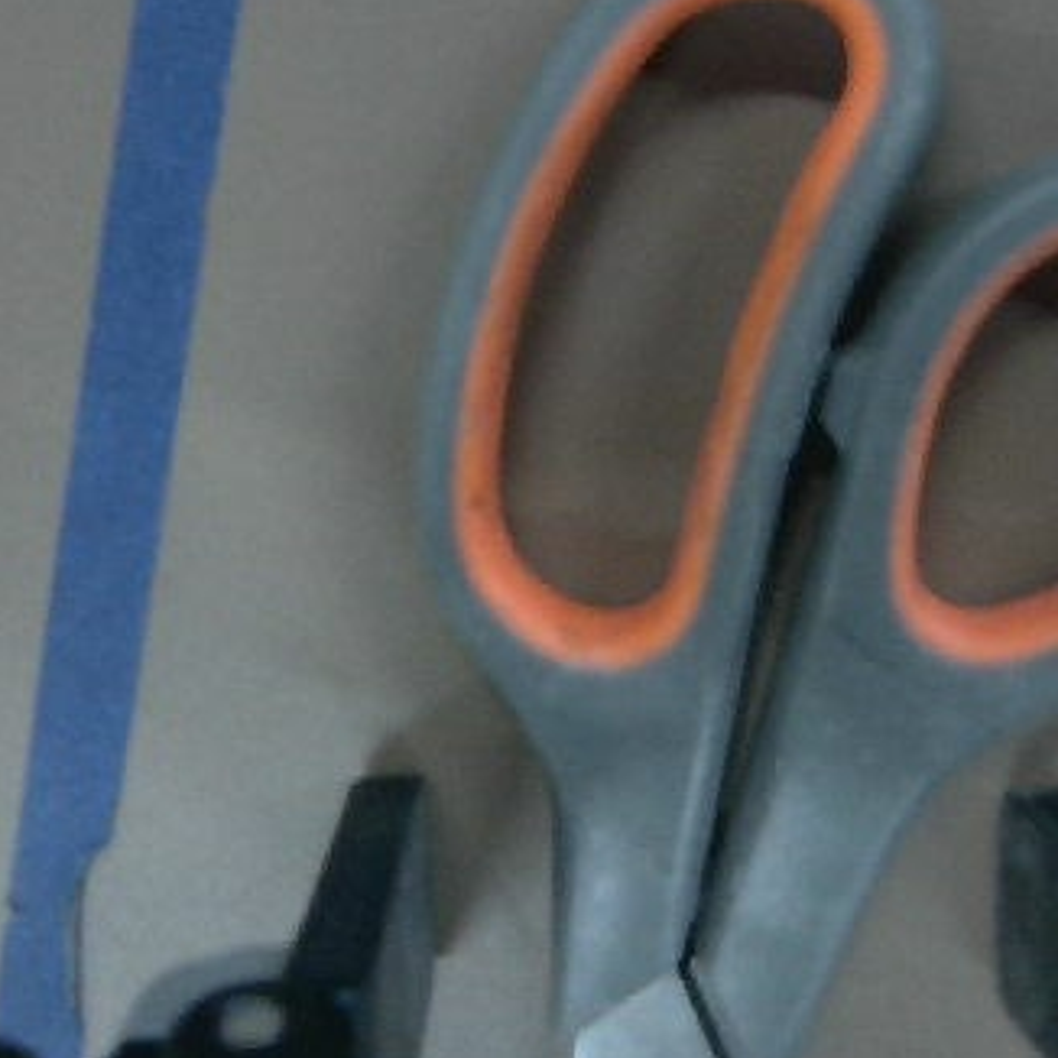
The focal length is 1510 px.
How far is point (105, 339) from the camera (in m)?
0.145
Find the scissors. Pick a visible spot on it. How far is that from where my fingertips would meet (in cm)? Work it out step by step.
Where the fingertips would meet: at (711, 847), depth ≈ 16.0 cm
Scissors: at (699, 949), depth ≈ 14.2 cm
Forward = object depth − fingertip depth = 14.2 − 16.0 = -1.8 cm
Right of the fingertips ≈ -0.3 cm
Down from the fingertips ≈ 0.3 cm
Distance = √(forward² + right² + down²) = √((-1.8)² + (-0.3)² + 0.3²) = 1.8 cm
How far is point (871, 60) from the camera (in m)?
0.127
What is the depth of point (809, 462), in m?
0.138
